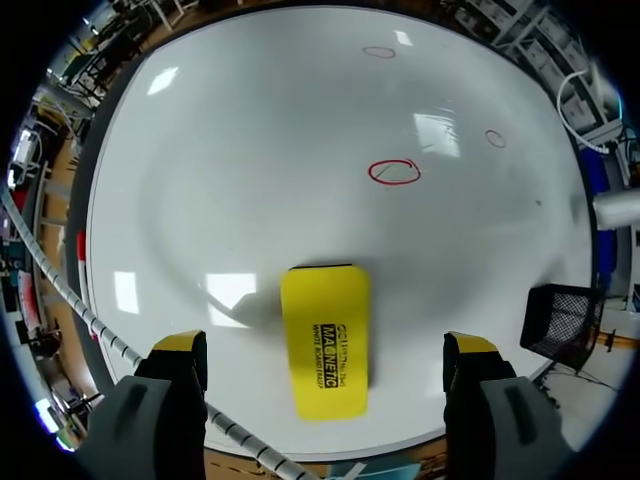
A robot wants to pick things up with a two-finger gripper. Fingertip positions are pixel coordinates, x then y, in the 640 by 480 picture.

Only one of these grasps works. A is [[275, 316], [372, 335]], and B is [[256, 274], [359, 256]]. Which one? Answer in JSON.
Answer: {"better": "A", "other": "off_balance"}

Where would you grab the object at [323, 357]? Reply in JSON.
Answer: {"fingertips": [[274, 344], [377, 339]]}

